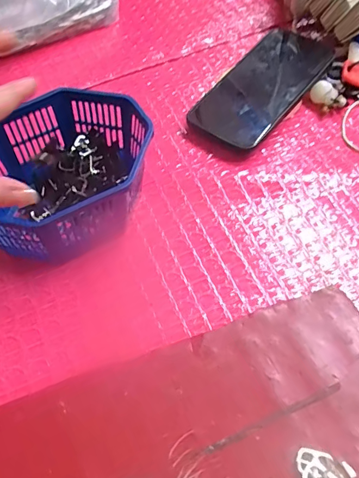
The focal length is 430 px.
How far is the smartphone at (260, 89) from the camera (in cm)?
41.9
